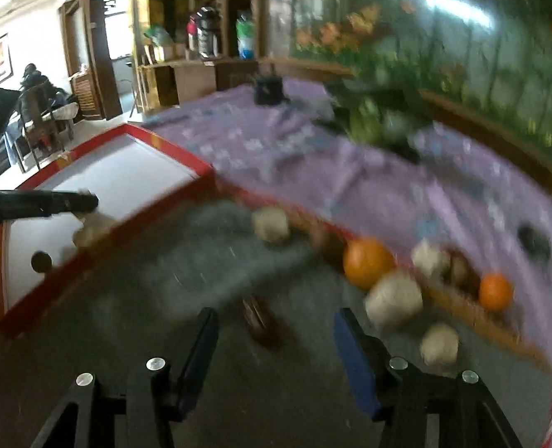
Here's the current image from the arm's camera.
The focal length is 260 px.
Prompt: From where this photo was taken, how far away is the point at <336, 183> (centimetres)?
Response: 26.4

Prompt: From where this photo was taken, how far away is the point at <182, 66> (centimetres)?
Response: 136.5

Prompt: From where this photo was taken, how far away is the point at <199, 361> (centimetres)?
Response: 7.5

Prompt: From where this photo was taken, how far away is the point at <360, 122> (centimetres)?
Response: 31.4

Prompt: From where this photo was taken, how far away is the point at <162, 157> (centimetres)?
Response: 30.2

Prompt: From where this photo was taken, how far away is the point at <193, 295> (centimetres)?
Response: 15.9

